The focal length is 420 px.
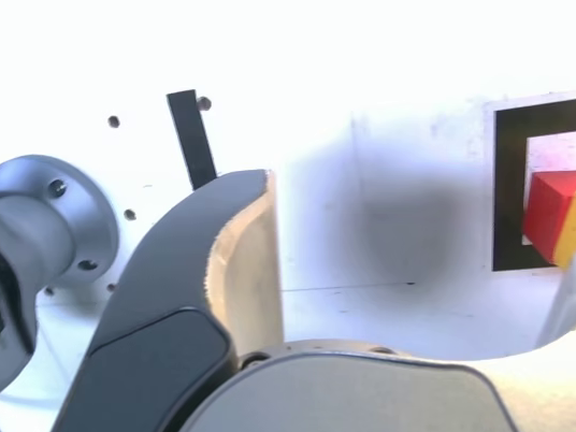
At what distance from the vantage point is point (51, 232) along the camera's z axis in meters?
0.269

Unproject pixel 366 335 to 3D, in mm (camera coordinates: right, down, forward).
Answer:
(59, 90, 317)

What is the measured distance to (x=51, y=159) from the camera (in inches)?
11.13

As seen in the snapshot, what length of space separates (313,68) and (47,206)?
19.8 cm

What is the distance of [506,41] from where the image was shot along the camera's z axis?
0.744 feet

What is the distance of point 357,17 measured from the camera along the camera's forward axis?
230 mm

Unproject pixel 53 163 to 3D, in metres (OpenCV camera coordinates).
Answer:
(-0.161, -0.036, 0.279)

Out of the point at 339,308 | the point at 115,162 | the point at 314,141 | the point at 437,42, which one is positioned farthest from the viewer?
the point at 339,308

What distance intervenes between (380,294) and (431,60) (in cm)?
15.7

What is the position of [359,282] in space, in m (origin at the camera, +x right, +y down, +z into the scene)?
(0.050, 0.047, 0.298)

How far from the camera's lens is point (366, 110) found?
0.250 metres

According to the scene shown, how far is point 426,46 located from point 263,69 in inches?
3.61

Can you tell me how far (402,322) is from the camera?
1.010 feet

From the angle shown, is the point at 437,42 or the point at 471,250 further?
the point at 471,250

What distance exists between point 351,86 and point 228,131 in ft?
0.264

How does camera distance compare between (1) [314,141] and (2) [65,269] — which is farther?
(2) [65,269]

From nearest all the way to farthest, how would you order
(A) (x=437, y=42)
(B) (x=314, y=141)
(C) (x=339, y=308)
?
(A) (x=437, y=42) < (B) (x=314, y=141) < (C) (x=339, y=308)

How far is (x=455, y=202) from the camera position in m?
0.267

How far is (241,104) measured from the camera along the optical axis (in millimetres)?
257

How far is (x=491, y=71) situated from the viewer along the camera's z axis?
233 mm

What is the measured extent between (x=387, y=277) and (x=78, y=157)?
23.0cm

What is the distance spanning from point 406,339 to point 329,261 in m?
0.086

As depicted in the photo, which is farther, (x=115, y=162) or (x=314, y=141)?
(x=115, y=162)
